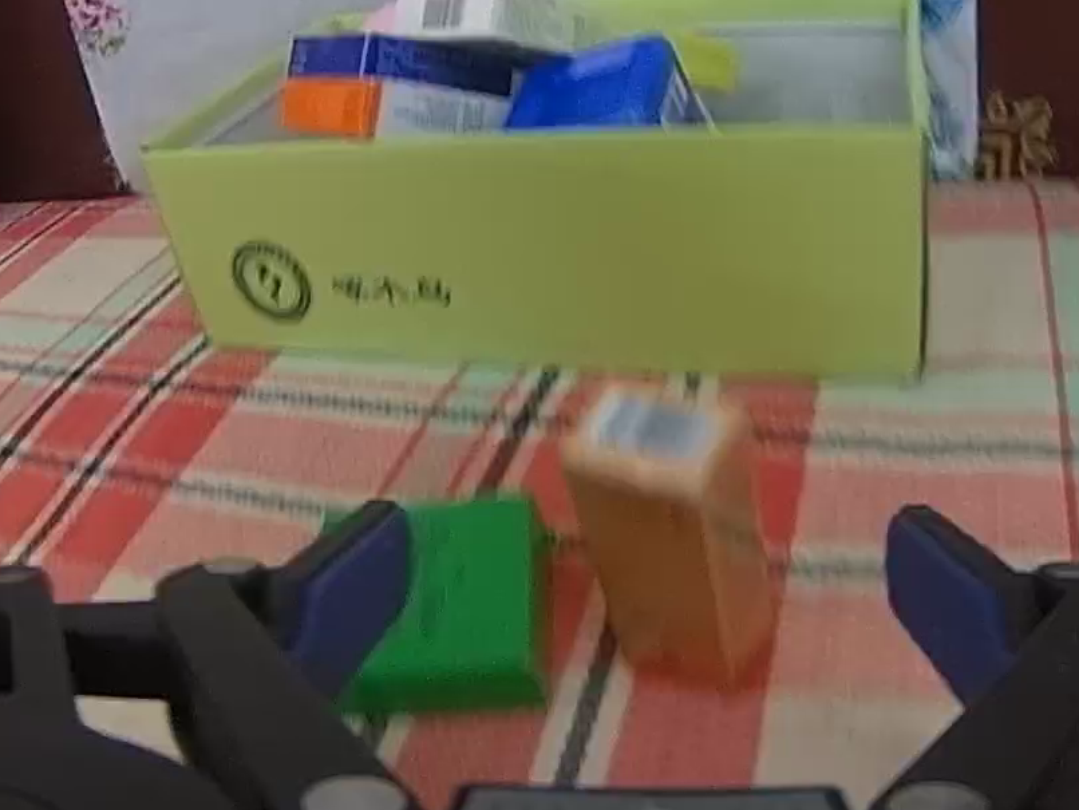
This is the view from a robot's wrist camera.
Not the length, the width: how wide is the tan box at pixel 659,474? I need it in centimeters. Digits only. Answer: 3.5
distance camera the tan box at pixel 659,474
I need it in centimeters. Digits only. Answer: 17.8
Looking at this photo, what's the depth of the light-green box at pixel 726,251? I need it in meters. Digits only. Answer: 0.295
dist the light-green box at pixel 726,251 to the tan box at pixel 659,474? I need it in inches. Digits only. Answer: 5.0
